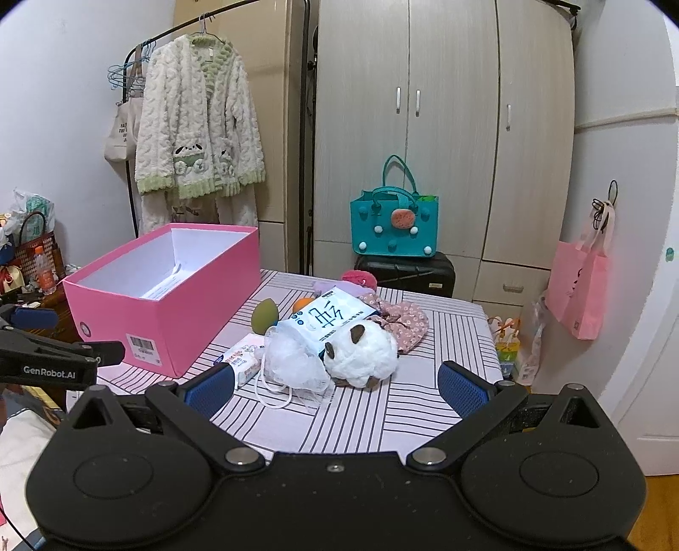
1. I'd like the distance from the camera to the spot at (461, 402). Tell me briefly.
About 4.2 in.
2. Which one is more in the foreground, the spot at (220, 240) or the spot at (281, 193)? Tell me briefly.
The closer one is the spot at (220, 240).
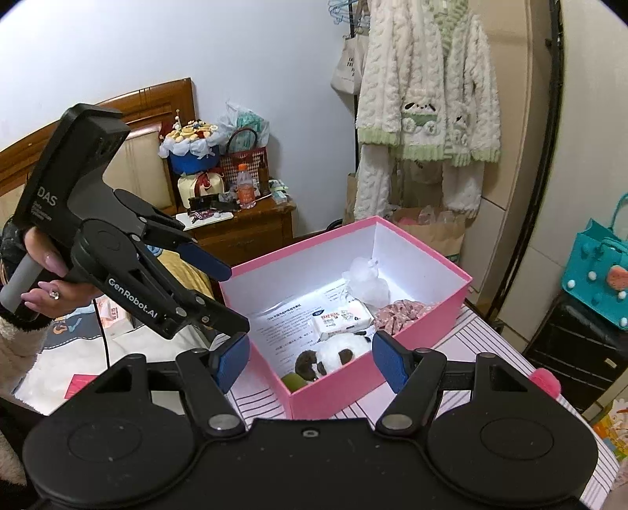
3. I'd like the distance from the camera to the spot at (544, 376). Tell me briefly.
About 11.5 in.
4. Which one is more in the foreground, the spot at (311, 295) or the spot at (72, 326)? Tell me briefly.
The closer one is the spot at (311, 295).
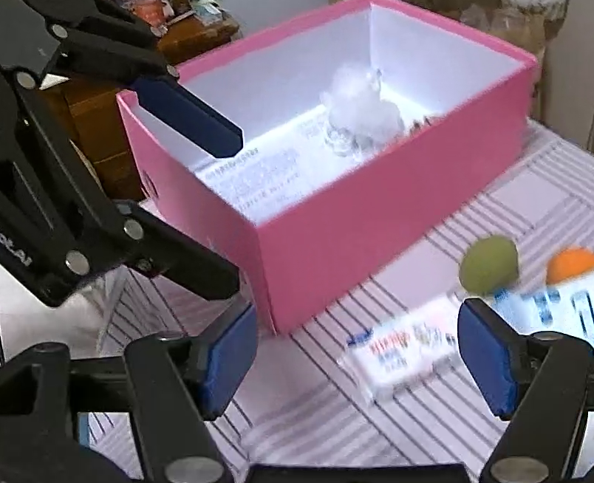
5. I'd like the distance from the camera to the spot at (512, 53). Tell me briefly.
About 16.5 in.
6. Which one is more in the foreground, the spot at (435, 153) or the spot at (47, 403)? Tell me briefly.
The closer one is the spot at (47, 403).
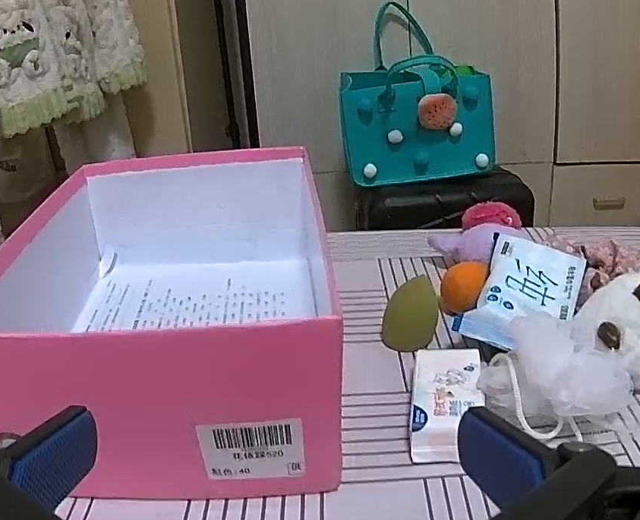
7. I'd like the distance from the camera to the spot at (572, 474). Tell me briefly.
About 3.2 in.
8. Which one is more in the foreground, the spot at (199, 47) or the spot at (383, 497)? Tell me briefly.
The closer one is the spot at (383, 497).
